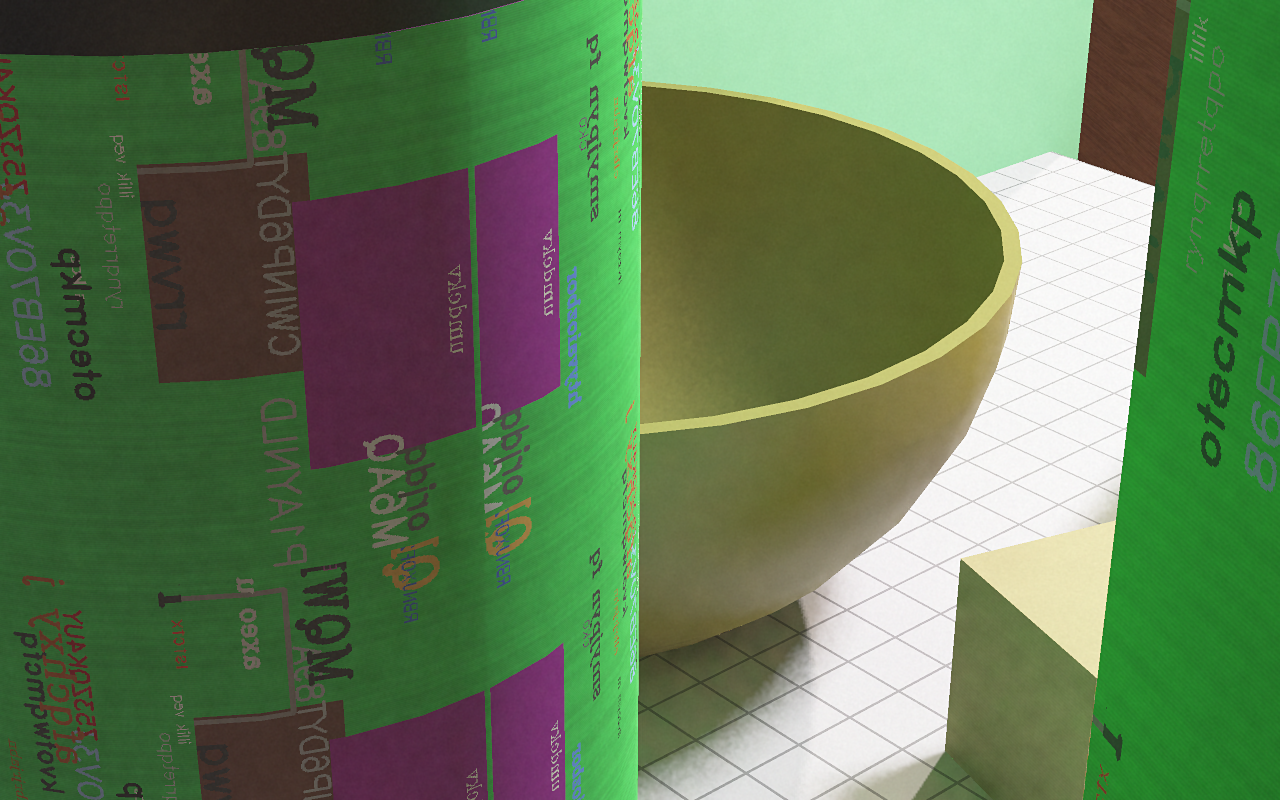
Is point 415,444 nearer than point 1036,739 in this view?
Yes

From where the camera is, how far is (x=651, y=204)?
1.480ft

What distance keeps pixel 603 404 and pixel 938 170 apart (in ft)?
0.665

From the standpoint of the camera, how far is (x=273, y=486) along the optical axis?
0.632 ft

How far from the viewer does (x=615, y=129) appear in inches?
8.16

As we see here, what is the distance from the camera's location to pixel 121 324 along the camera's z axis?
0.603ft

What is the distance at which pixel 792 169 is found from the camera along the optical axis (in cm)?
43.8

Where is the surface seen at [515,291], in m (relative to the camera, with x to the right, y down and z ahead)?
(-0.011, -0.010, 0.198)

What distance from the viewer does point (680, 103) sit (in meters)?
0.444

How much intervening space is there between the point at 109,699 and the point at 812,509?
0.492 ft

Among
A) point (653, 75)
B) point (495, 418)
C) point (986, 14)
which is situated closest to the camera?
point (495, 418)

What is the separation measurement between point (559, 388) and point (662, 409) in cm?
23.4

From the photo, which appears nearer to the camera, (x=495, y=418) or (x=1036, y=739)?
(x=495, y=418)

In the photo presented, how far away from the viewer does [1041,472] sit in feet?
1.437

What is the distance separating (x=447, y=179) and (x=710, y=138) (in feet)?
0.855

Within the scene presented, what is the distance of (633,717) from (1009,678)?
0.102m

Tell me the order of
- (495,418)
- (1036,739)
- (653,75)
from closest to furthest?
(495,418), (1036,739), (653,75)

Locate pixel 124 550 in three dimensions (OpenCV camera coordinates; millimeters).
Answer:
(-45, 13, 194)

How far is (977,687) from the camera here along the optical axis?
34.1 centimetres

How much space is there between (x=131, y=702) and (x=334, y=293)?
4.4 cm

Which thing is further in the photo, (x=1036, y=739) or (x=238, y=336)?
(x=1036, y=739)

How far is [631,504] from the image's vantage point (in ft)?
0.763

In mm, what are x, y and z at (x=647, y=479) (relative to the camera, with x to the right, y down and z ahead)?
(1, 11, 314)
